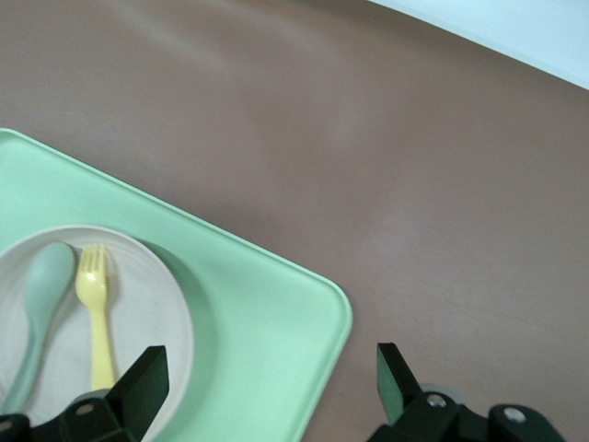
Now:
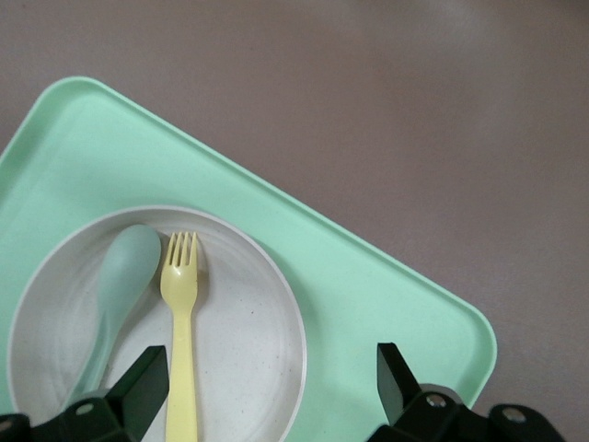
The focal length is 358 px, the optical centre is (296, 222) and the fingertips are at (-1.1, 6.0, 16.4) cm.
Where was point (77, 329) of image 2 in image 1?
[15, 332]
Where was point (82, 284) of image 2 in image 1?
[15, 295]
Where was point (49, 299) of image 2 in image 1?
out of view
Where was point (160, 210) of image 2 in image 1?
[70, 229]
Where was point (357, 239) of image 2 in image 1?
[232, 236]
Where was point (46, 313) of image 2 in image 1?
out of view
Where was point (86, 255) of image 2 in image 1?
[15, 271]
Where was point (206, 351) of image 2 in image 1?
[120, 339]
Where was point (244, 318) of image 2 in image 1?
[148, 308]
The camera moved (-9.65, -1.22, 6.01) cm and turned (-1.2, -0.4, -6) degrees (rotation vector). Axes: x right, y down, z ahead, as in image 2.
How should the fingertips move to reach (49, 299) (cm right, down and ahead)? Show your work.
Match in image 1: out of view, so can't triangulate
Estimated depth ≈ 23.8 cm
Right of the camera ≈ -16.7 cm
Down from the camera ≈ 5.2 cm
Offset = (right, down, depth) − fingertips = (-16.7, 5.2, 23.8) − (-1.1, 6.0, 16.4) = (-15.6, -0.8, 7.4) cm
Between the fingers? no
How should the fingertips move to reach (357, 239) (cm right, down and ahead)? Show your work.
Match in image 1: (232, 236)
Lens distortion: small
Corrected for the turn = (232, 236) rotated by (1.2, 0.4, 6) degrees = (234, 222)
Parallax in x = 234 − 357 = -123 px
Pixels from centre = 234 − 296 = -62 px
Depth = (focal length × move right − pixels from centre × move ahead) ÷ parallax = (358 × (-9.65) − (-62) × 6.01) ÷ (-123) = (-3454.7 − (-372.62)) ÷ (-123) = -3082.08 ÷ (-123) = 25.1 cm
Right of the camera = (x − centre x) × depth ÷ focal length = (357 − 296) × 25.1 ÷ 358 = 4.3 cm
Down from the camera = (y − centre y) × depth ÷ focal length = (239 − 222) × 25.1 ÷ 358 = 1.2 cm
Offset = (right, down, depth) − fingertips = (4.3, 1.2, 25.1) − (-1.1, 6.0, 16.4) = (5.4, -4.8, 8.7) cm
Between the fingers? no
